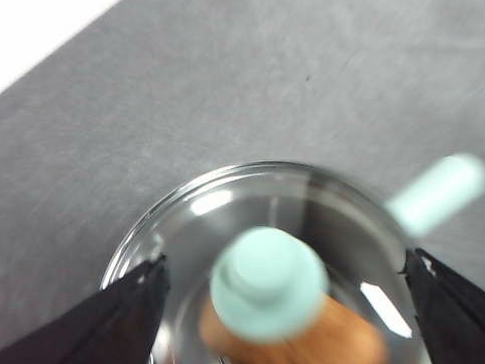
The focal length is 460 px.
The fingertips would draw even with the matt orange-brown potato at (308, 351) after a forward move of 6 centimetres.
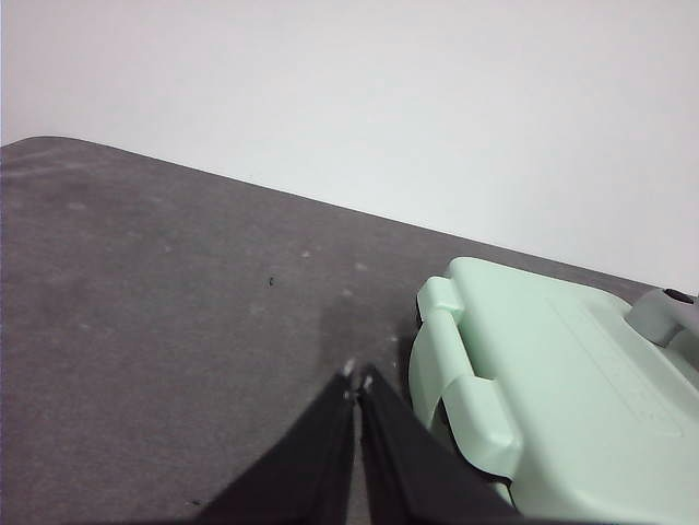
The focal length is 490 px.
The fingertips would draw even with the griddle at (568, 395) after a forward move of 12 centimetres.
